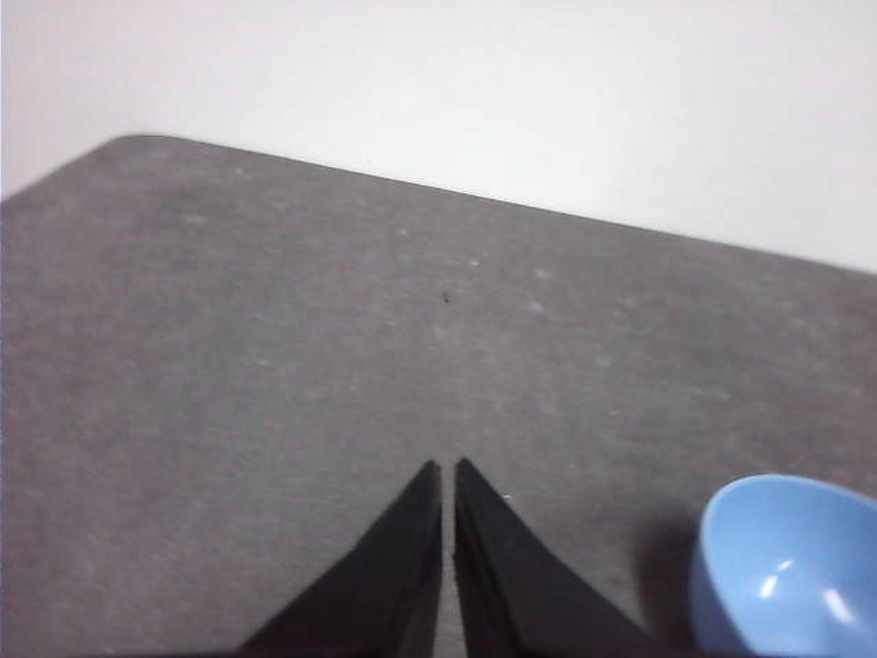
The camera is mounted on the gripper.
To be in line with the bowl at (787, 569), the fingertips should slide 0.155m to the right.
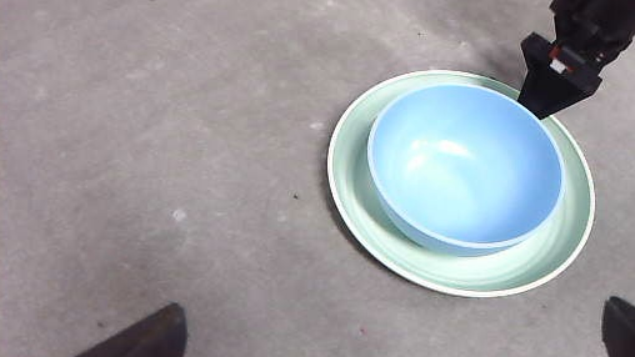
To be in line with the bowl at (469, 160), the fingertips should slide 0.057m to the right.
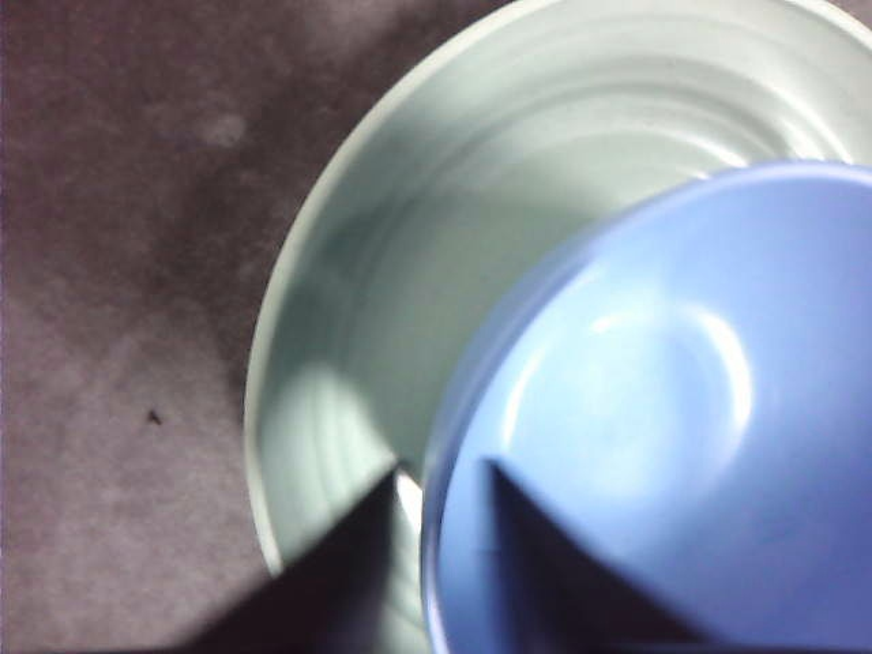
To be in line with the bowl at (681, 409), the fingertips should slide 0.065m to the right.
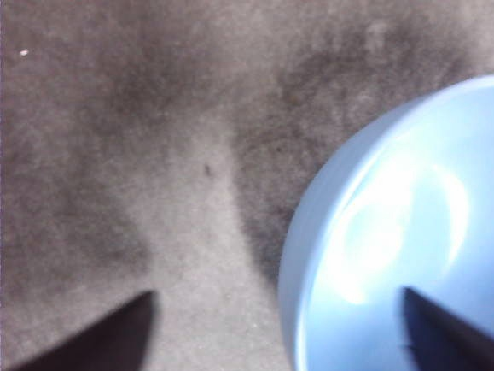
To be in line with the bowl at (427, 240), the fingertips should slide 0.066m to the right.
